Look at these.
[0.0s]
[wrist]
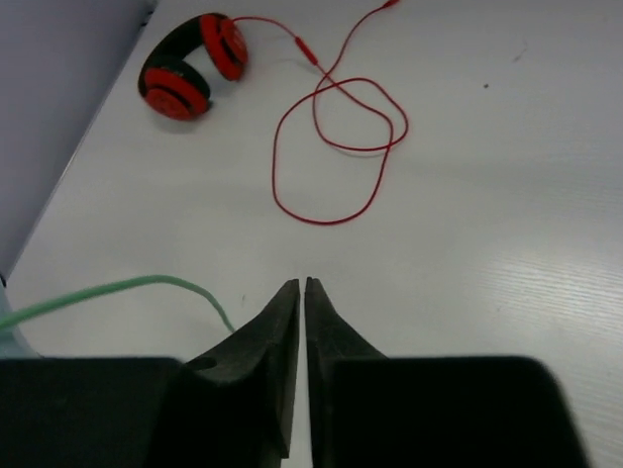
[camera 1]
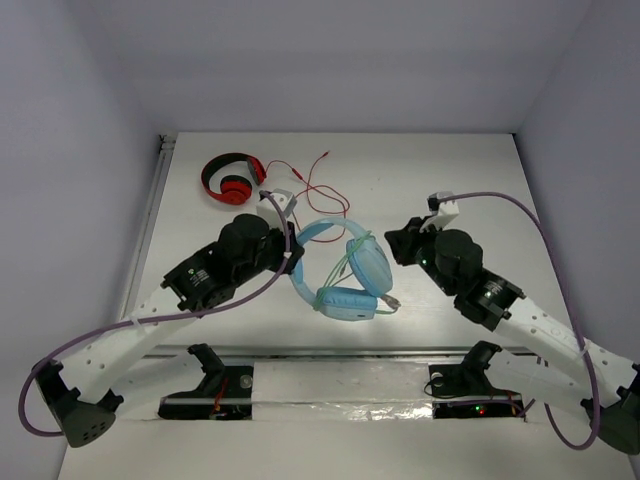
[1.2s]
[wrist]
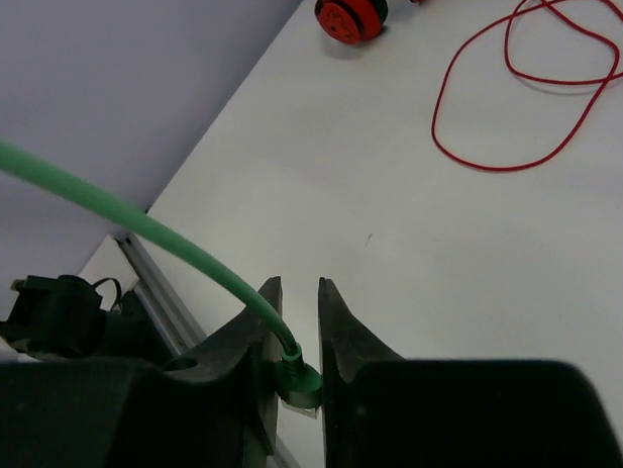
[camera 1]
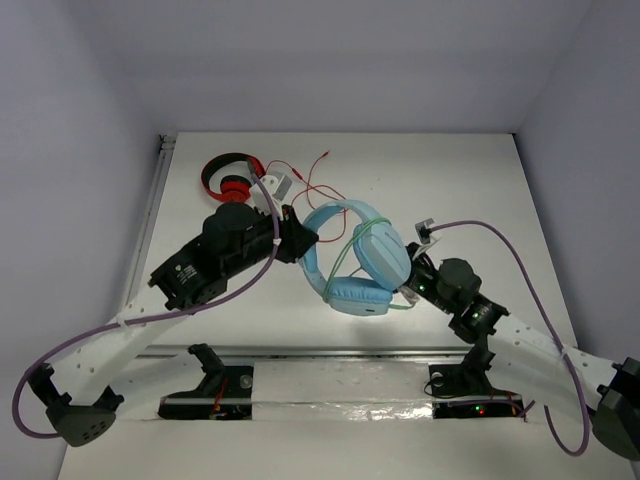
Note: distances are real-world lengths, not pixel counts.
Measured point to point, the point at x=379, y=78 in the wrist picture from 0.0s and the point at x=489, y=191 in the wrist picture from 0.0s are 20 cm apart.
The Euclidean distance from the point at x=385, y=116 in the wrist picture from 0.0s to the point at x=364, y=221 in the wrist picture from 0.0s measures 13 cm.
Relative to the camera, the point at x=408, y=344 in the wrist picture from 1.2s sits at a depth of 31 cm.
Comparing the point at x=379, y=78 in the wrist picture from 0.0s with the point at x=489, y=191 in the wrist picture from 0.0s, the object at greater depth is the point at x=379, y=78 in the wrist picture from 0.0s.
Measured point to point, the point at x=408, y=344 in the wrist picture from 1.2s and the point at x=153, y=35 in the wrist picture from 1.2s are 62 cm apart.
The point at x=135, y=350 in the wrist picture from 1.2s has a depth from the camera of 48 cm.
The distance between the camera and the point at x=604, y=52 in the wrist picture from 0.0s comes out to 37 cm.
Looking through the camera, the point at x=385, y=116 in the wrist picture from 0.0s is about 44 cm away.
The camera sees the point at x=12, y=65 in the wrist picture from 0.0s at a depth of 62 cm.
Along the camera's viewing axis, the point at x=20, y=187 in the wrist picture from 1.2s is 61 cm out.
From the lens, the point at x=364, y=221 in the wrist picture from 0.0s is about 40 cm away.
